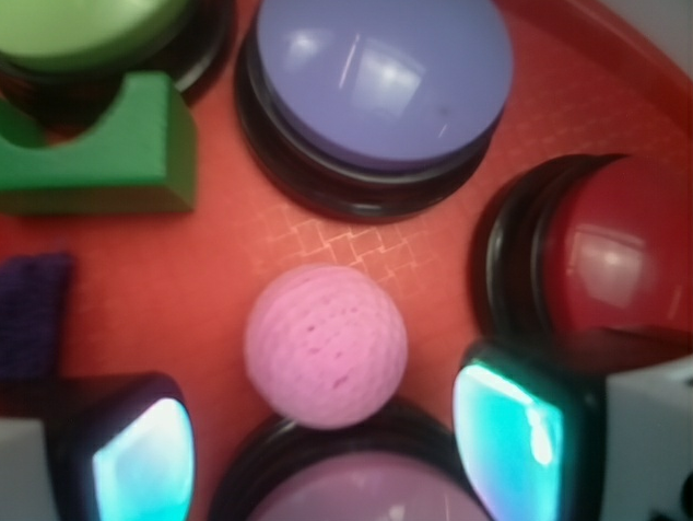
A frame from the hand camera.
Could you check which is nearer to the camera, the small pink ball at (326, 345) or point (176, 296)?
small pink ball at (326, 345)
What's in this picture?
A close-up from above of a red tray holding several coloured domed buttons with black bases, a pink ball, a green block and a dark purple fabric-like item, with gripper fingers at the bottom edge.
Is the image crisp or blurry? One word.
Blurry
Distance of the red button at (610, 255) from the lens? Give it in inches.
3.9
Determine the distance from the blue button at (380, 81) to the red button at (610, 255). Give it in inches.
3.1
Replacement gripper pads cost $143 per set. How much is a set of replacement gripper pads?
$143 per set
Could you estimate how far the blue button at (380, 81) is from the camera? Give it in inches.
3.6
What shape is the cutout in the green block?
A curved, semicircular notch
